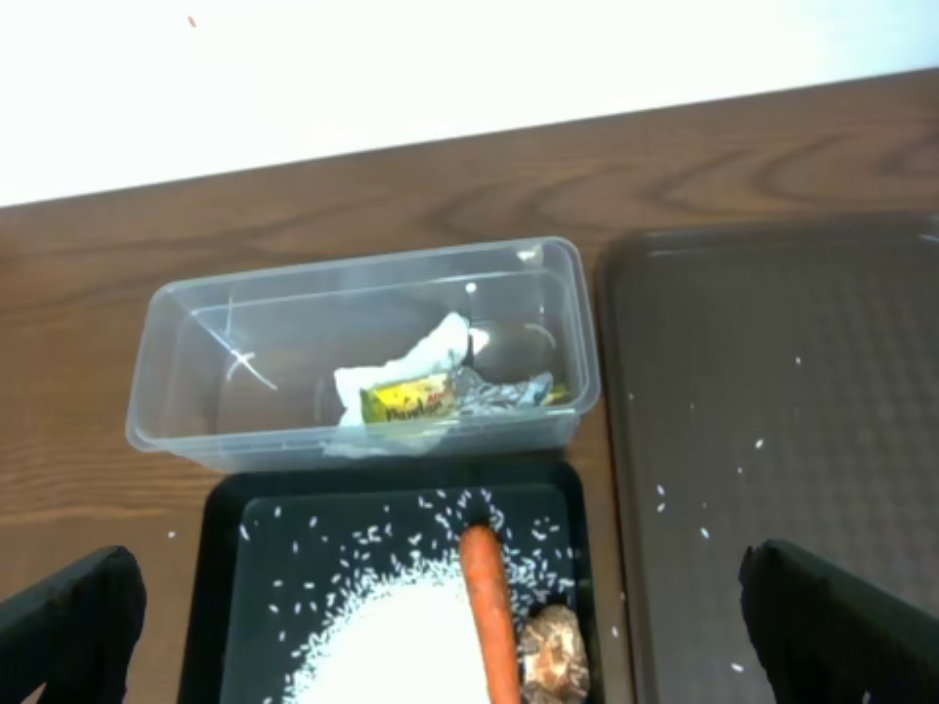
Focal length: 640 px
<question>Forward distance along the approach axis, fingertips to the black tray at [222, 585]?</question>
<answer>0.266 m</answer>
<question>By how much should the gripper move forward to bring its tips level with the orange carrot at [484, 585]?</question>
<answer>0.235 m</answer>
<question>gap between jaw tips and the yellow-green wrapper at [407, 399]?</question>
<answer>0.372 m</answer>
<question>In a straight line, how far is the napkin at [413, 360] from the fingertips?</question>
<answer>0.410 m</answer>
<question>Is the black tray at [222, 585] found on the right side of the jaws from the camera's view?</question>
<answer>No</answer>
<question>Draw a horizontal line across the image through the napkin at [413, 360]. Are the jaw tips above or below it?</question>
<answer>Below</answer>
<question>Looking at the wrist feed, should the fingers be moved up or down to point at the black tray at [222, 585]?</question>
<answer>Down</answer>
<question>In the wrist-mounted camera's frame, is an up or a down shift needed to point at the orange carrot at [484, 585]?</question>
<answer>Down</answer>
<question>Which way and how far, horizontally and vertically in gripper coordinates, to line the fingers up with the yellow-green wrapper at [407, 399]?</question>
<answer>0.026 m left, 0.165 m down</answer>
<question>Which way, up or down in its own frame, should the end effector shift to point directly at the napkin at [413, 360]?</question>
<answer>Down</answer>
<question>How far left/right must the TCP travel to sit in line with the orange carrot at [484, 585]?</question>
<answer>0.027 m right</answer>
